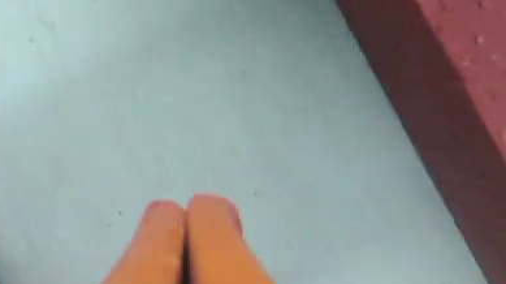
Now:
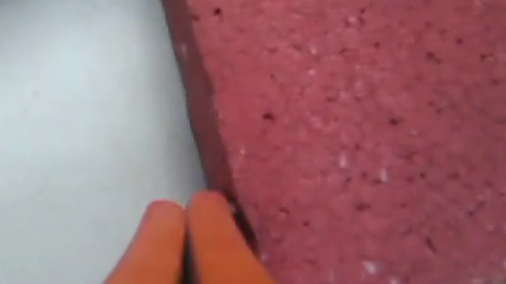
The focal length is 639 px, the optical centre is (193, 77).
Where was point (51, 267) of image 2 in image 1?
out of view
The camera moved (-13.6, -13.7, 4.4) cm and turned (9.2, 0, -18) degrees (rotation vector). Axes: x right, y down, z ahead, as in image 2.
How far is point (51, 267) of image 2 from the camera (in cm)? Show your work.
Match in image 1: out of view, so can't triangulate
Estimated depth ~ 15.6 cm
